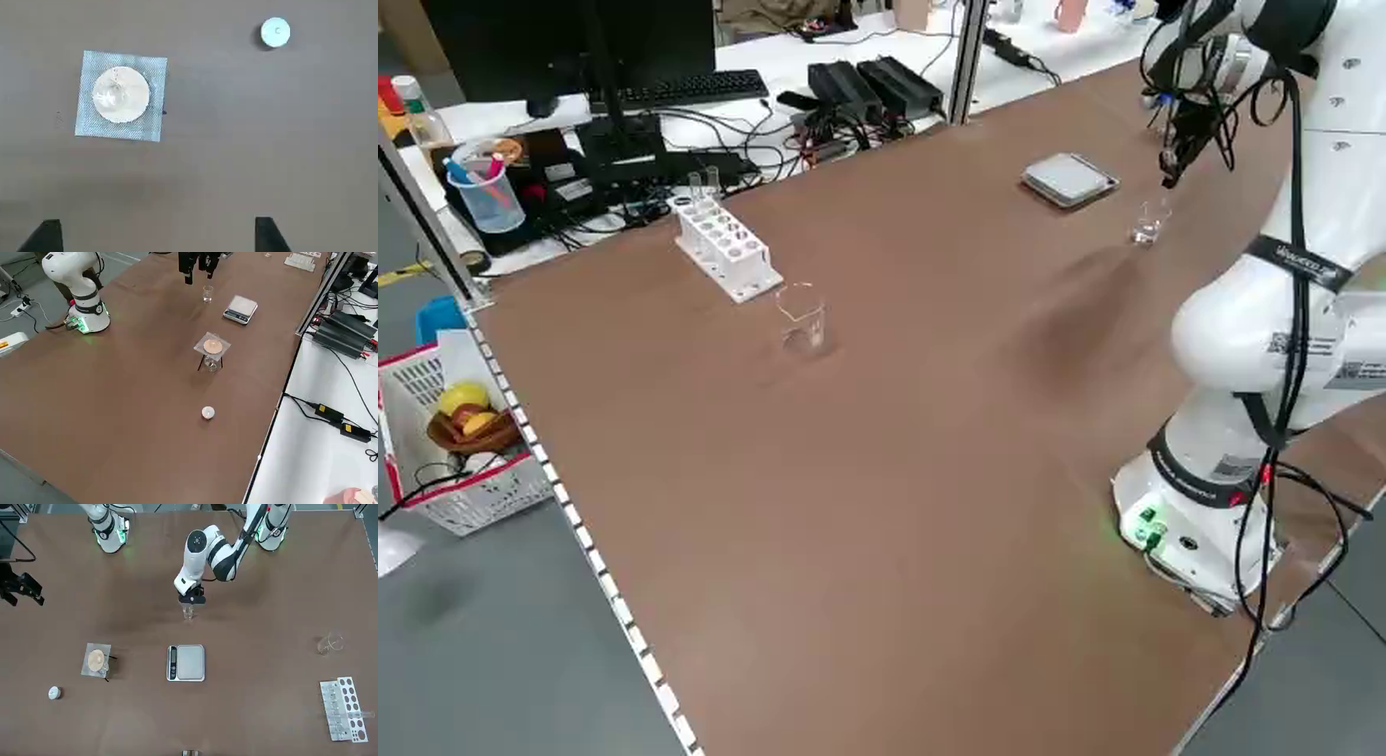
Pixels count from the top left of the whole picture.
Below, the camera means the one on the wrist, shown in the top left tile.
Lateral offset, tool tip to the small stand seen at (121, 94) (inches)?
Left: 3.0 inches.
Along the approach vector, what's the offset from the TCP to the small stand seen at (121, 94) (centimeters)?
Approximately 33.0 centimeters.
